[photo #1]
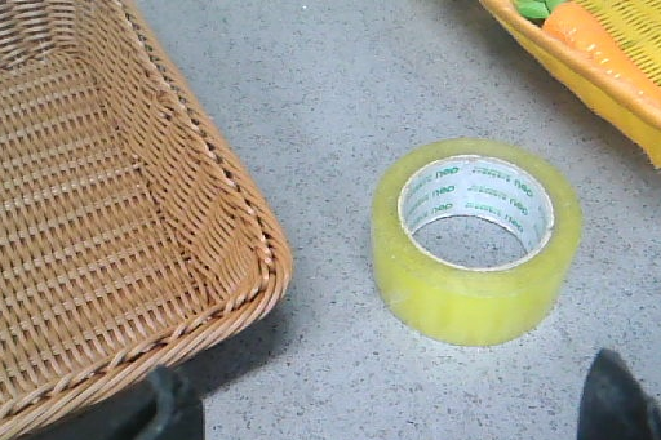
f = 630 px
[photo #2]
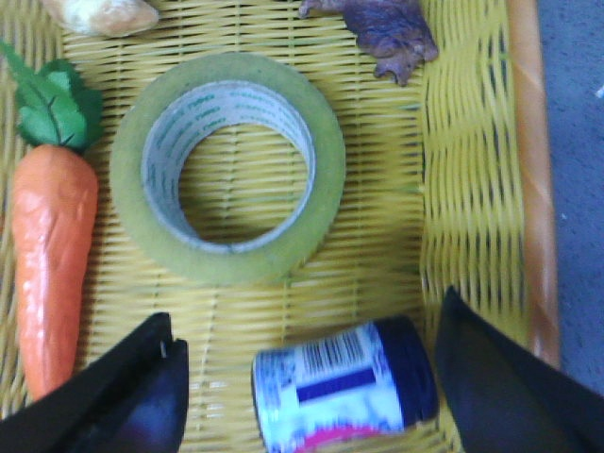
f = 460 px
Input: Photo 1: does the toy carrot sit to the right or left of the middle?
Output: Right
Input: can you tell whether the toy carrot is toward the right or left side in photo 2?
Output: Left
